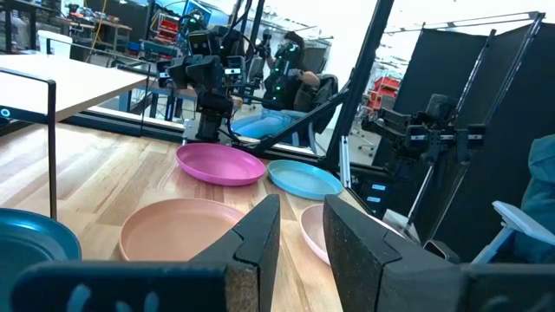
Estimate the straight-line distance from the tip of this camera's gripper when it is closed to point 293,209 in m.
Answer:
0.45

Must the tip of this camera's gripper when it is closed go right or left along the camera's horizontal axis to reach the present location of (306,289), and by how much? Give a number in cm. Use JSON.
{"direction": "right", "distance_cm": 2.4}

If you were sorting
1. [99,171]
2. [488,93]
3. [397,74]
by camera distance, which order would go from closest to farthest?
[99,171], [488,93], [397,74]

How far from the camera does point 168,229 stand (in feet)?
1.29

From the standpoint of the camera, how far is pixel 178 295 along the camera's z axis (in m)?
0.04

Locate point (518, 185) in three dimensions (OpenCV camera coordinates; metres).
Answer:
(1.341, 0.149, 1.560)

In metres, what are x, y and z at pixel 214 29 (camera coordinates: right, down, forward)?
(-0.139, -0.276, 0.599)

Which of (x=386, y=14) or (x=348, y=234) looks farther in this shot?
(x=386, y=14)

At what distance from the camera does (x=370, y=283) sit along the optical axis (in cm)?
6.6

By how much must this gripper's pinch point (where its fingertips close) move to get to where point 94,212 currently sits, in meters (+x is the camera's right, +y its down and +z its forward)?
(-0.264, 0.056, 0.274)

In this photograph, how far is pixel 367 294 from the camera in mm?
69

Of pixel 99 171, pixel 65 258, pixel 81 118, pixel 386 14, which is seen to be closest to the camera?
pixel 65 258

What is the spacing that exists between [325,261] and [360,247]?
0.37 metres

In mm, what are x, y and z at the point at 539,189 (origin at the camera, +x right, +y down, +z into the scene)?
(1178, 140, 1257)

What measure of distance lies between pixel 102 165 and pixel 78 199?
125 millimetres

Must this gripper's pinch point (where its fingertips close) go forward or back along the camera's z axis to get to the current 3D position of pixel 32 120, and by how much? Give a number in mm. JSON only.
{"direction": "forward", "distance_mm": 165}

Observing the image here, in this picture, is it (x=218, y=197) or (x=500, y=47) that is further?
(x=500, y=47)

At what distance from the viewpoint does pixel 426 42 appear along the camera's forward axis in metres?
1.99

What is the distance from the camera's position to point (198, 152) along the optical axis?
657 millimetres

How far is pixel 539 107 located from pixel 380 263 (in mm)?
1989

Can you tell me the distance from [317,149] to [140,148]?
22.32 inches

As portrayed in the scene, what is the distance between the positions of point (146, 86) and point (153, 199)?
0.34 m

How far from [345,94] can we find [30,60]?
676 mm

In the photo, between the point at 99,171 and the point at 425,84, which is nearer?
the point at 99,171

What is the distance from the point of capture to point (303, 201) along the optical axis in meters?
0.60

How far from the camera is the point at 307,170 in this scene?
766mm

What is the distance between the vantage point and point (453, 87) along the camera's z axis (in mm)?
1919
